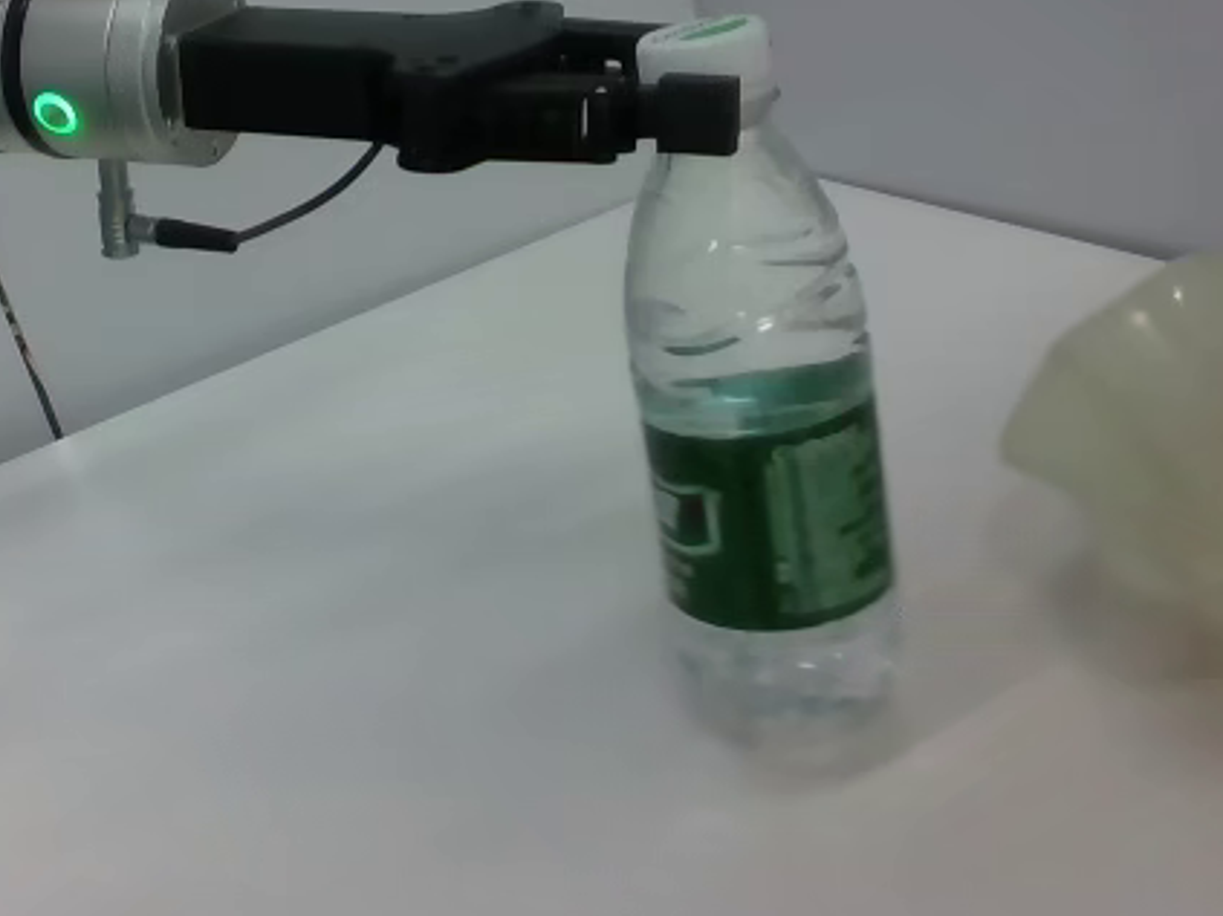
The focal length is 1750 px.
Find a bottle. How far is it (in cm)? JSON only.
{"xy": [741, 290], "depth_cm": 42.6}
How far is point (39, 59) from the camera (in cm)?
46.2
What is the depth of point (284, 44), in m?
0.44
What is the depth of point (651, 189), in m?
0.45
